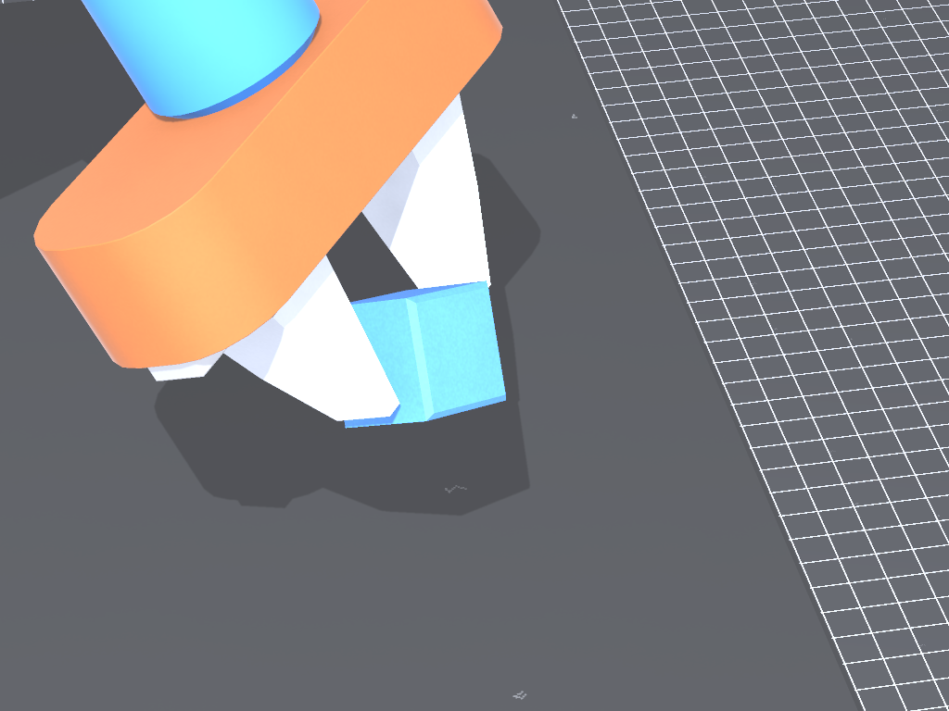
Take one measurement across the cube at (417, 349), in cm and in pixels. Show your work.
Actual size: about 2.9 cm
Opposite edges: (410, 289), (426, 420)
Apparent size = sqrt((426 - 410)^2 + (420 - 289)^2) = 132 px
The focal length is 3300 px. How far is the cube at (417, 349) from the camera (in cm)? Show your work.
Depth = focal length * actual size / apparent size = 3300 * 2.9 / 132 = 72.5 cm
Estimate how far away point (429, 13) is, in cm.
72.0
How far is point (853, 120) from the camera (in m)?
2.324
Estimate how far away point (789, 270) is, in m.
2.173
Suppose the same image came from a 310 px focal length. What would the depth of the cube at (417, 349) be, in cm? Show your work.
Depth = focal length * actual size / apparent size = 310 * 2.9 / 132 = 6.8 cm
